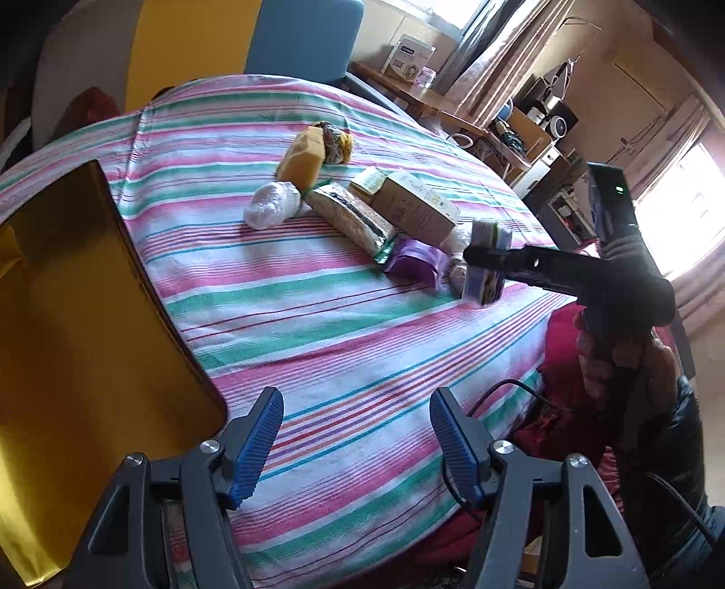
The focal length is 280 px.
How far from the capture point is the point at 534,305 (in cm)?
37.6

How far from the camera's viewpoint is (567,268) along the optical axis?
0.134 metres

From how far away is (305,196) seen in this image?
266 millimetres

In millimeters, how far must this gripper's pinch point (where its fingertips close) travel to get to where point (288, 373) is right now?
70

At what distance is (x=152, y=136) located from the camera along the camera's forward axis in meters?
0.241

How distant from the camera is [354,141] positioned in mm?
407

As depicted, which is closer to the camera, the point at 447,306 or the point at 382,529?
the point at 382,529

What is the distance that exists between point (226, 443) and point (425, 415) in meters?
0.167

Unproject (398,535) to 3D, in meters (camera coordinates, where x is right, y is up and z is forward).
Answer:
(0.032, -0.162, 0.158)

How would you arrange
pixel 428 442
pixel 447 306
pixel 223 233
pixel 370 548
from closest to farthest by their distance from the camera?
pixel 370 548 < pixel 428 442 < pixel 223 233 < pixel 447 306

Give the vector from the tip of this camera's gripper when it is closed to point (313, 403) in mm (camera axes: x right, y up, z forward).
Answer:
(-28, -23, 49)

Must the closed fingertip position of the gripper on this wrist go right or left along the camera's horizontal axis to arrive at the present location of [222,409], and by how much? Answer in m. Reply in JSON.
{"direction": "left", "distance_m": 0.060}

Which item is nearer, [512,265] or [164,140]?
[512,265]

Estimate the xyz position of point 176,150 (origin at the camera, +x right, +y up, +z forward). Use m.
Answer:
(-0.222, 0.206, 0.246)

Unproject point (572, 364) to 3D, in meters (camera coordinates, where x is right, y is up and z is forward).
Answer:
(0.202, -0.045, 0.200)

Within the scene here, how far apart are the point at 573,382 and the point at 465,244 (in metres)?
0.204

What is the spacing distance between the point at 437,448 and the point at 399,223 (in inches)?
9.88

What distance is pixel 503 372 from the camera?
10.62 inches

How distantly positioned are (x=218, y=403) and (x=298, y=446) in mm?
72

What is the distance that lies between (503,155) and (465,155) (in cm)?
114.4

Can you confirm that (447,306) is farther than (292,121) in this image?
No

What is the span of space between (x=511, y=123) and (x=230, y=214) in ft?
7.497

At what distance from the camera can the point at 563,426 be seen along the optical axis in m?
0.171

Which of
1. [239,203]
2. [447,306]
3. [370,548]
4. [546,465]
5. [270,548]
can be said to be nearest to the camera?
[546,465]

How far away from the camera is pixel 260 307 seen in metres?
0.200

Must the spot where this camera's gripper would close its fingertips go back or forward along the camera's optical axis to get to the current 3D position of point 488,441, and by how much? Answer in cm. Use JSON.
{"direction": "back", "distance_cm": 5.3}

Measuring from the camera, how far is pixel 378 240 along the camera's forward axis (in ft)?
0.872
